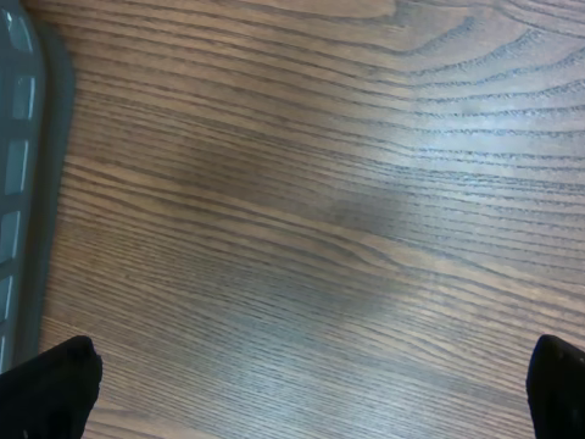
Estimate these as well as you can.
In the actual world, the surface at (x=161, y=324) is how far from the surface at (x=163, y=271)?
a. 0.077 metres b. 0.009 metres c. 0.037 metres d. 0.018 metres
c.
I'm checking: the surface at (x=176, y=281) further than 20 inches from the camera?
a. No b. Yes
a.
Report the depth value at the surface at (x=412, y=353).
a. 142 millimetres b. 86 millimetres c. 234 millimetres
c.
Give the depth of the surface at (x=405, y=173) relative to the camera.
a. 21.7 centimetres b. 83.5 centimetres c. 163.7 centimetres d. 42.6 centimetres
a.
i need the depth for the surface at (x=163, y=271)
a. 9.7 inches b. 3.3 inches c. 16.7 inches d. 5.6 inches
a.
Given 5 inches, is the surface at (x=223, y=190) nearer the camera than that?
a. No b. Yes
a.
